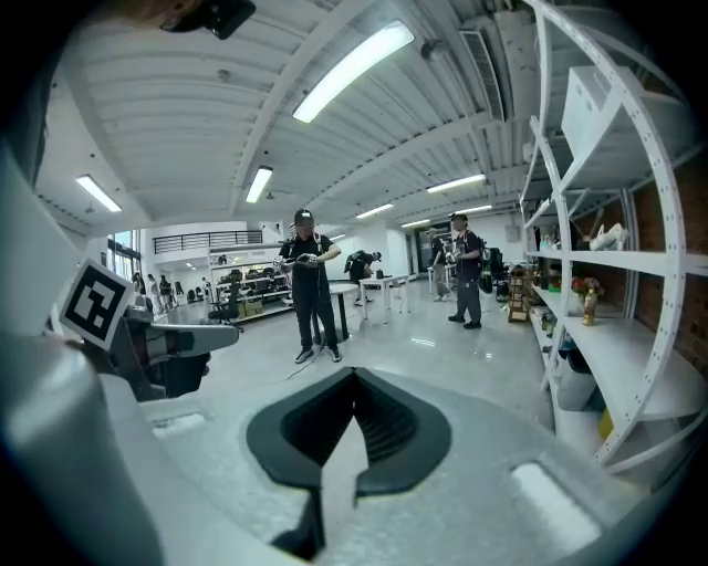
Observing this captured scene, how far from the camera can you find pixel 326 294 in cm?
178.4

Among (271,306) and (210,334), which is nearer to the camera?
(210,334)

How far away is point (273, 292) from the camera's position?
391.9 centimetres

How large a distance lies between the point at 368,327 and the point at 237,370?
1.966 m

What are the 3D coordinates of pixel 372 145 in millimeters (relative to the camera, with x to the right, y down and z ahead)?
(255, -2190, 2165)

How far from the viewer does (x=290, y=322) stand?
11.098 feet

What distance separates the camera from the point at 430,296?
4.263 metres

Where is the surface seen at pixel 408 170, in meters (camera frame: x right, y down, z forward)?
(1.093, -2.373, 2.990)

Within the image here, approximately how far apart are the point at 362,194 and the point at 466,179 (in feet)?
7.927

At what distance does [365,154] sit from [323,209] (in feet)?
7.847

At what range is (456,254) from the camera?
201.0 centimetres

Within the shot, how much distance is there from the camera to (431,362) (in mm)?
1533

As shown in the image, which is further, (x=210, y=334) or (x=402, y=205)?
(x=402, y=205)

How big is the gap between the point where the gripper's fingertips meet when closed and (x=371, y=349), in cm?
201.3

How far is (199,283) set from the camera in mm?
3932

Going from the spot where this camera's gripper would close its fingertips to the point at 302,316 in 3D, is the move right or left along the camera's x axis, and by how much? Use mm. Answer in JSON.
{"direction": "left", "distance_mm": 574}

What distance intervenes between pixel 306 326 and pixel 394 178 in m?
3.498

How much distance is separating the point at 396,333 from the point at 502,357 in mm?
1383

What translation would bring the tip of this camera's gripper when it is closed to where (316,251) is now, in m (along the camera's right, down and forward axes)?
(-0.383, -0.391, 1.527)

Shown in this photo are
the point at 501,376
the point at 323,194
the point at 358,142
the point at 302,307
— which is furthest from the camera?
the point at 323,194

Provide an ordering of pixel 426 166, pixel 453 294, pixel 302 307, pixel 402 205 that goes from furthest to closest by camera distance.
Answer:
pixel 402 205 > pixel 453 294 > pixel 426 166 > pixel 302 307

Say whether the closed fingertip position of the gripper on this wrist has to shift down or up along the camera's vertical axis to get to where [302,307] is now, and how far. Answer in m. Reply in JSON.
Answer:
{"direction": "down", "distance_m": 0.190}

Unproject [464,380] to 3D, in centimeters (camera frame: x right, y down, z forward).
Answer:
(91.1, 80.7, 115.5)

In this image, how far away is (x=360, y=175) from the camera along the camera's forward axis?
2.836 m

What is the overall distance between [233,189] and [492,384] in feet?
14.774

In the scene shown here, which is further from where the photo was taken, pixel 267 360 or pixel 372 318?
pixel 372 318

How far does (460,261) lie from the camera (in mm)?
2019
